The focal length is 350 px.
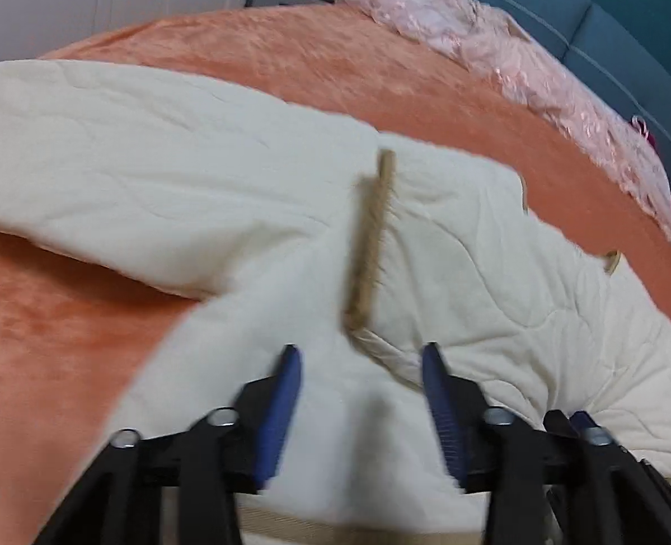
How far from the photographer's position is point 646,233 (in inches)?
26.13

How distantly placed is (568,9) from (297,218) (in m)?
1.713

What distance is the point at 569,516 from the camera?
0.156 feet

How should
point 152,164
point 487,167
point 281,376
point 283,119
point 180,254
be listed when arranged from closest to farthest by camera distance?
point 281,376 < point 180,254 < point 152,164 < point 283,119 < point 487,167

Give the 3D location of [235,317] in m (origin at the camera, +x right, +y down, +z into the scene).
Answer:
(-0.038, 0.017, 0.127)

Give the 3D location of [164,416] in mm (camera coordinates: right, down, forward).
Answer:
(-58, 49, 99)

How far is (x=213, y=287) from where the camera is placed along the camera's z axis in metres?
0.139

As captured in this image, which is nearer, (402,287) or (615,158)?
(402,287)

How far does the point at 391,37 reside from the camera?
785 millimetres

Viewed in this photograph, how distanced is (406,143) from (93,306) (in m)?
0.248

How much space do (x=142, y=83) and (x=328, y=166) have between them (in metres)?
0.159

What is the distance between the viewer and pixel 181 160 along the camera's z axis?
0.159 m

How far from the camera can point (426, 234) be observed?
0.591 ft

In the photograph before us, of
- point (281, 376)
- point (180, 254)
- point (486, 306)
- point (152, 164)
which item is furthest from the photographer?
point (486, 306)

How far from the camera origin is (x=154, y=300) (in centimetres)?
14.7

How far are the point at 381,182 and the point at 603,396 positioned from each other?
20.9cm

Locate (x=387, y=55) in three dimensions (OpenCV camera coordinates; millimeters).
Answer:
(100, -443, 597)

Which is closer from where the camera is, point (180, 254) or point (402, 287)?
point (180, 254)

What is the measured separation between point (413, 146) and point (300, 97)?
14.4 cm

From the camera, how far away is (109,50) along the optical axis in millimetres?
266

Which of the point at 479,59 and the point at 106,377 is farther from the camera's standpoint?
the point at 479,59

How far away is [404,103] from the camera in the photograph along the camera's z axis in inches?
17.00

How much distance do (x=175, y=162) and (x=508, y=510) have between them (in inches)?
7.38
